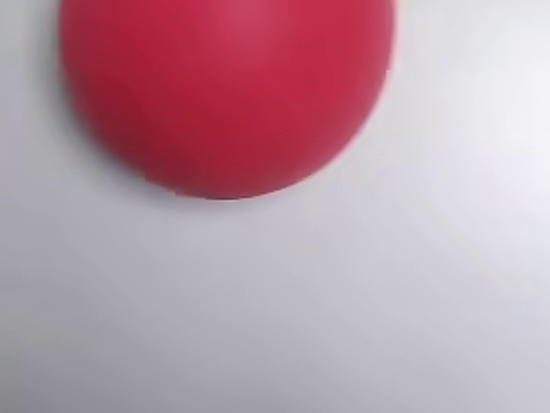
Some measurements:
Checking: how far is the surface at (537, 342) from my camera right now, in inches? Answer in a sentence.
The z-distance from the camera to the surface at (537, 342) is 8.1 in.
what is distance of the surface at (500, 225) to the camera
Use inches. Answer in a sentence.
The range from the camera to the surface at (500, 225) is 8.1 in.
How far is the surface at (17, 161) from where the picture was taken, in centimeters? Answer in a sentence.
The surface at (17, 161) sits 22.1 cm from the camera.
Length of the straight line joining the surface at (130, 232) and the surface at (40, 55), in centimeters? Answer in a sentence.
As the crow flies, the surface at (130, 232) to the surface at (40, 55) is 4.5 cm.
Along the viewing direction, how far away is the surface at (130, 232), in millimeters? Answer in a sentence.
The distance from the camera to the surface at (130, 232) is 217 mm.
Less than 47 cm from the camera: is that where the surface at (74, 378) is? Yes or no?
Yes
